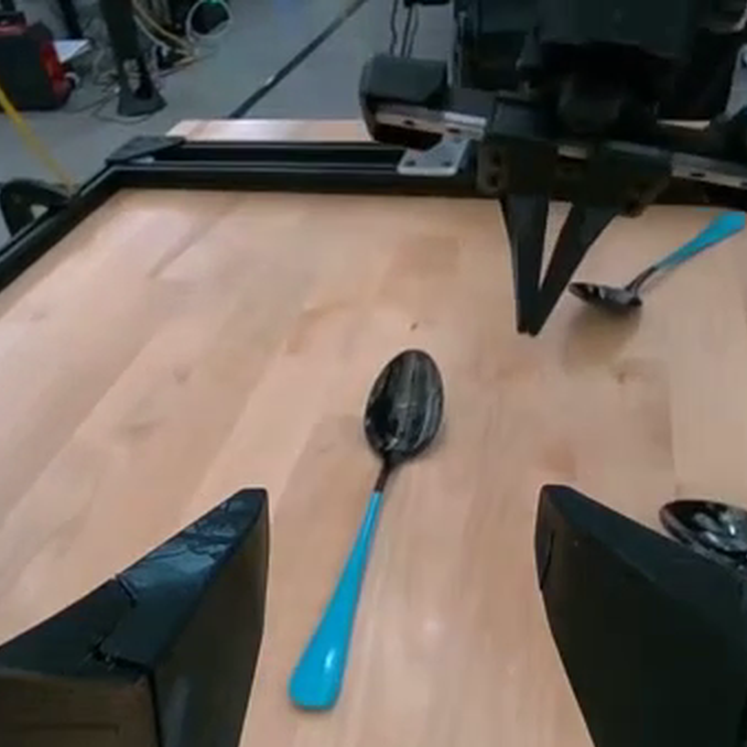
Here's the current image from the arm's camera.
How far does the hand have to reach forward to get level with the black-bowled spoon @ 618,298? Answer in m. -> Around 0.345 m
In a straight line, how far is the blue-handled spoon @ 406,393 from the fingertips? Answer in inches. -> Around 10.9 in
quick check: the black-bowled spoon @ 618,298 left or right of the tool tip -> Right
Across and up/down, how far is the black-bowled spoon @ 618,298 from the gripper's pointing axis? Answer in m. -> 0.171 m to the right; 0.036 m down
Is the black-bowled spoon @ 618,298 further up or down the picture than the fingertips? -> Up
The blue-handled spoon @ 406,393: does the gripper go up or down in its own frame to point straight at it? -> Down
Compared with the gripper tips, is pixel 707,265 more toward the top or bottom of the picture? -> Top
